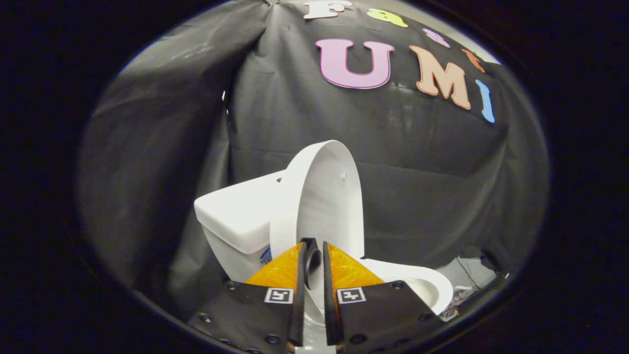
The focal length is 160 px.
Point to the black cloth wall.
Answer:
[417, 196]

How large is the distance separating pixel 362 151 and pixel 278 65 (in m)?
0.577

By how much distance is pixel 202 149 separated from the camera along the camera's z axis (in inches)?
16.57

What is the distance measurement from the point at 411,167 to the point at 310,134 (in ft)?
1.424

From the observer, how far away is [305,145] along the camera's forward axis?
59.9 cm

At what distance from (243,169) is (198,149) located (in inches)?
9.73

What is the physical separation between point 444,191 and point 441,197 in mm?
34

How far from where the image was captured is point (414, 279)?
31.9cm

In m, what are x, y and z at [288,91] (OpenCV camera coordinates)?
(-0.120, -0.422, 0.540)

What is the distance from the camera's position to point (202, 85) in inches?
12.50

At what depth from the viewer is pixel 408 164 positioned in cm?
57.7

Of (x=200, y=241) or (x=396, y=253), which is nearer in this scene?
(x=200, y=241)

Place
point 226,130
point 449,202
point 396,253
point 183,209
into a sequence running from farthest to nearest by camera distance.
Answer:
point 396,253 > point 449,202 > point 226,130 > point 183,209

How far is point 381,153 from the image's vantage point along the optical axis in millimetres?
580

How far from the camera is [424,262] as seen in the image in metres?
0.689

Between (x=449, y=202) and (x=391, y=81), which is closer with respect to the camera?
(x=391, y=81)

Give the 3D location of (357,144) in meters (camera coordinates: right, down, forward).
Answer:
(0.147, -0.168, 0.582)

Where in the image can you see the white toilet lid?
(319, 196)

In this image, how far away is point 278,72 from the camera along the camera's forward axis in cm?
51.2
